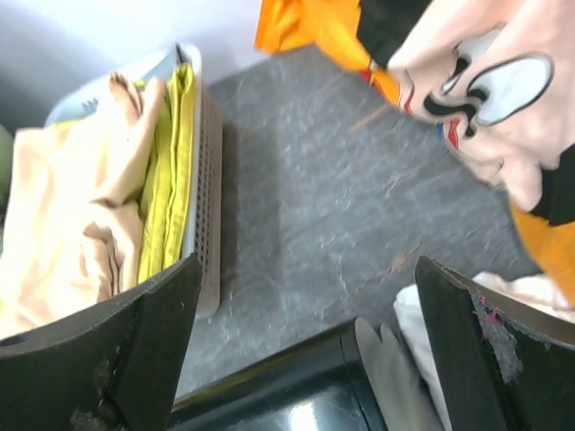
I need the distance between the fingertips and the white basket located at x=203, y=232. Reply in plain English.
286 millimeters from the fingertips.
quick check: the yellow cloth located at x=164, y=200 left or right of the tool tip
Reply in plain English.
That's left.
Sideways adjustment for the tan cloth located at x=71, y=227? Reply in plain English.
Estimate: 250 millimeters left.
What is the remaining forward travel for the fingers to reach the tan cloth located at x=71, y=227? Reply in plain English.
168 millimeters ahead.
